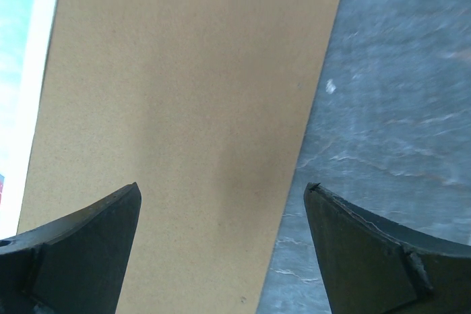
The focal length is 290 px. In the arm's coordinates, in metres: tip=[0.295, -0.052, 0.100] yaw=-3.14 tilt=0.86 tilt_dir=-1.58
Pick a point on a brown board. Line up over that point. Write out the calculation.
Brown board: pixel (181, 75)
Spot straight below the gripper: (221, 175)
Gap right in the image: about -0.033 m
Gap up in the image: about 0.081 m
Image right, in the arm's axes = (cos(yaw), sin(yaw)) = (cos(-3.14), sin(-3.14)) = (-1.000, -0.002)
Image up, in the arm's axes = (-sin(yaw), cos(yaw)) = (0.002, -1.000)
Move = gap right * image right + gap up * image up = -0.033 * (-1.000, -0.002) + 0.081 * (0.002, -1.000) = (0.033, -0.081) m
New position = tip + move = (0.295, -0.052) + (0.033, -0.081) = (0.328, -0.133) m
Length of the move = sqrt(0.033^2 + (-0.081)^2) = 0.087 m
Lined up to begin with (within 0.02 m)? 0.087 >= 0.02, so no
